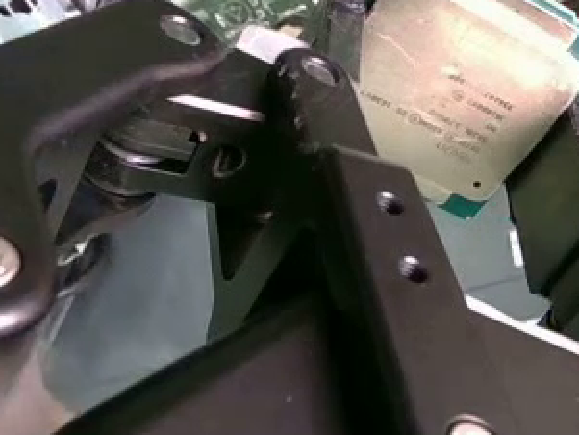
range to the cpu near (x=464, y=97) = 0.143 metres
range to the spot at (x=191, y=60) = 0.107 metres
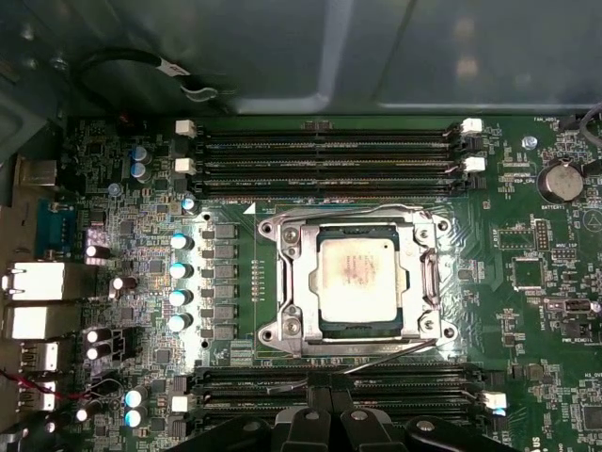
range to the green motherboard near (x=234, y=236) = 0.192 metres
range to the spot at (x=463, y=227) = 0.200 metres
